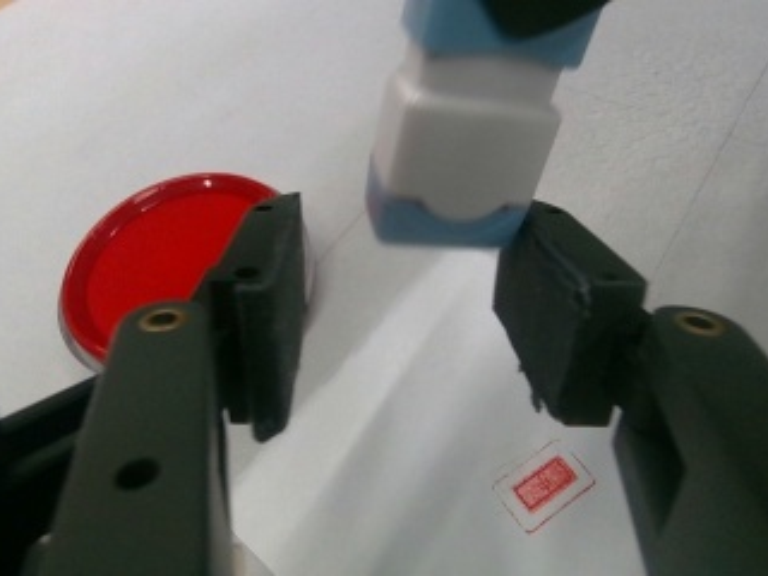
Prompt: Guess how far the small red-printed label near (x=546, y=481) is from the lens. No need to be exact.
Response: About 0.13 meters

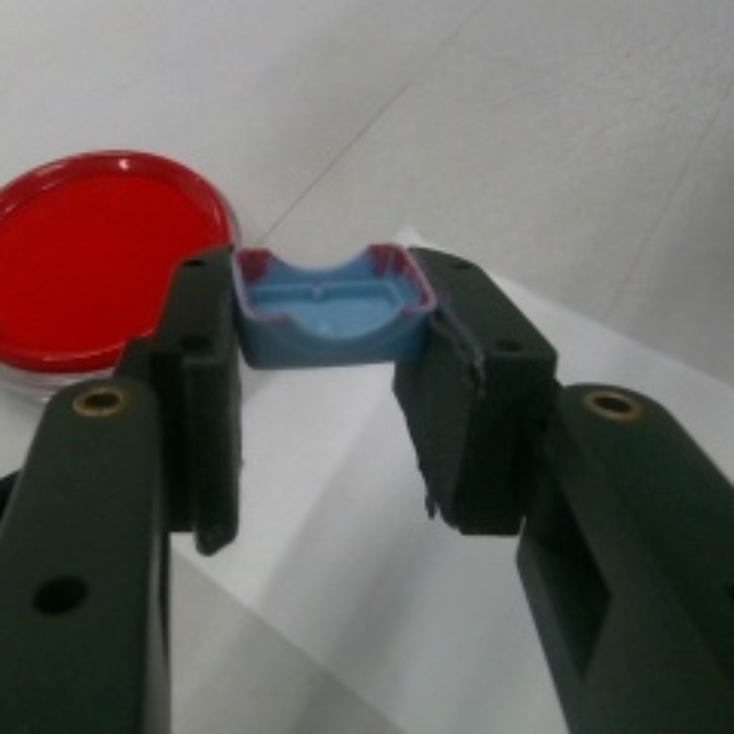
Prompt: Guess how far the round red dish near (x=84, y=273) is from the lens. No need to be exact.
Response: About 0.17 meters

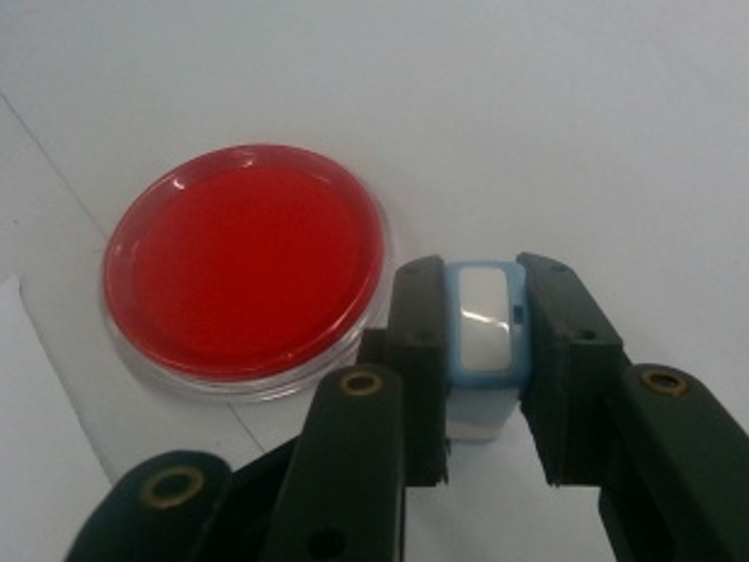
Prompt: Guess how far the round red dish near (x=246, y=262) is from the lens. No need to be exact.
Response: About 0.15 meters

